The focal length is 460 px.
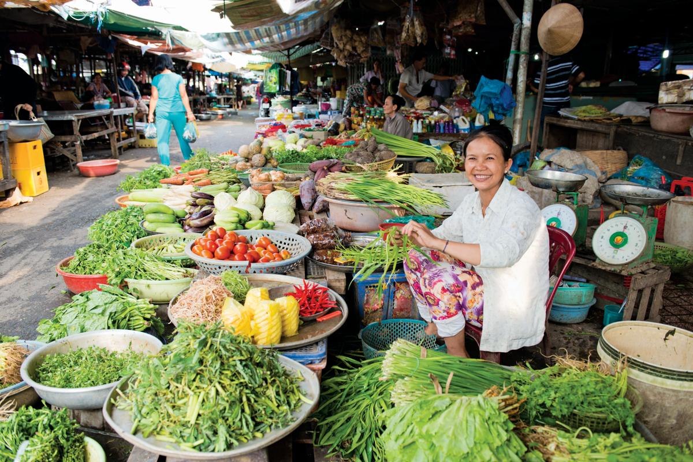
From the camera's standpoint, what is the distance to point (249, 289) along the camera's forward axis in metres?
2.64

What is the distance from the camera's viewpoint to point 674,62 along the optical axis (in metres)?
9.39

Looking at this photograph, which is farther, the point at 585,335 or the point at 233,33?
the point at 233,33

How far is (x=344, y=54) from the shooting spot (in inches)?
377

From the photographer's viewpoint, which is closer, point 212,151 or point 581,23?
point 581,23

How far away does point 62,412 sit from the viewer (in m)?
1.93

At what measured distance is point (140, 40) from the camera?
12.8 metres

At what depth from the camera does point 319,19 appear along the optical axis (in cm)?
877

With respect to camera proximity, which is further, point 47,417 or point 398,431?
point 47,417

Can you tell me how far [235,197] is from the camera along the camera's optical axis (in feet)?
16.2

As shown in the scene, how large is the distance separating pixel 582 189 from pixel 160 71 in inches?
286

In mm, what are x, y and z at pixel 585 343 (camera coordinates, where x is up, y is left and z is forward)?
(-836, -1767, 3404)

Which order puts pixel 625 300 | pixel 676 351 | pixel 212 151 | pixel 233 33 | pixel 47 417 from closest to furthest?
pixel 47 417, pixel 676 351, pixel 625 300, pixel 233 33, pixel 212 151

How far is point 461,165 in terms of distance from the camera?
5078 mm

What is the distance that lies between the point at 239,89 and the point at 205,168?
33.0 meters

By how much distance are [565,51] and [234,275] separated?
439 centimetres

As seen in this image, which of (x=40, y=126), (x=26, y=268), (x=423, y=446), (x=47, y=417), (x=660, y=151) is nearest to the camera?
(x=423, y=446)

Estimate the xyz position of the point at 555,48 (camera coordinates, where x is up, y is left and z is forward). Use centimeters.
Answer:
(196, -225, 495)

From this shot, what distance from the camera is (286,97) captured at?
59.0 ft

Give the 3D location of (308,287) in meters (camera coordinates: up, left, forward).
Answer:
(-0.32, 0.22, 2.62)

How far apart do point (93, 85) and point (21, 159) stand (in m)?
7.39

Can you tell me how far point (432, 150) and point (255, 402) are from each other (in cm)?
381

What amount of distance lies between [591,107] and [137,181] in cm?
666
